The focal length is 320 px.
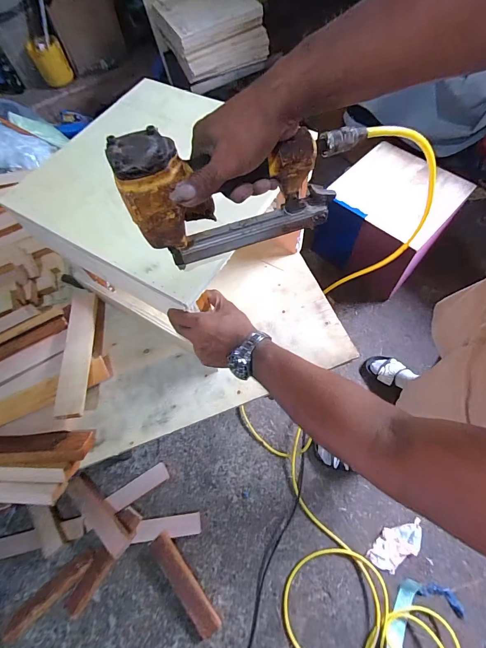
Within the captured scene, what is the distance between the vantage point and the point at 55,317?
74.0cm

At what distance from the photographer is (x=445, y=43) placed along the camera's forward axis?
23.5 centimetres

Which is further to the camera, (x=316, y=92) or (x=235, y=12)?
(x=235, y=12)

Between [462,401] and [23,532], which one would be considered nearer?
[462,401]

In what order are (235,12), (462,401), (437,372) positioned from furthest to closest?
1. (235,12)
2. (437,372)
3. (462,401)

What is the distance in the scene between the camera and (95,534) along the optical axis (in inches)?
41.70

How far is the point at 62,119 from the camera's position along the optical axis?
2018 mm

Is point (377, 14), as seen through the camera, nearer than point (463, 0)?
No

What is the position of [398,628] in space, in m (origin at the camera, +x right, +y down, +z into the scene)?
(0.441, 0.866, 0.898)

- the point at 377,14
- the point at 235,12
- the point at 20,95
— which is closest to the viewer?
the point at 377,14

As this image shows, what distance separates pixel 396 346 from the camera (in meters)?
1.28

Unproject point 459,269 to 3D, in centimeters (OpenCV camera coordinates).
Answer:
(96.7, -24.2, 141.1)

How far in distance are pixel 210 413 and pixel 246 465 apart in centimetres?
53.1

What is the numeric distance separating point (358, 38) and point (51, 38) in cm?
246.2

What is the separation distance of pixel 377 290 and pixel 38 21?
2.50m

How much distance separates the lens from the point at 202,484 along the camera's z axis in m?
1.11

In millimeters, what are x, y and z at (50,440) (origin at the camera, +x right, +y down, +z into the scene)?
(-398, 241, 651)

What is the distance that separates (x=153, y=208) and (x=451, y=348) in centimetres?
59.2

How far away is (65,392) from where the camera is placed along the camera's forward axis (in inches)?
25.88

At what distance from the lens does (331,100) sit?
0.28 m

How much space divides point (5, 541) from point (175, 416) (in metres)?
0.93

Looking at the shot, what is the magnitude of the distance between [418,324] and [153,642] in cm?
141.2

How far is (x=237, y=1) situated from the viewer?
1523mm
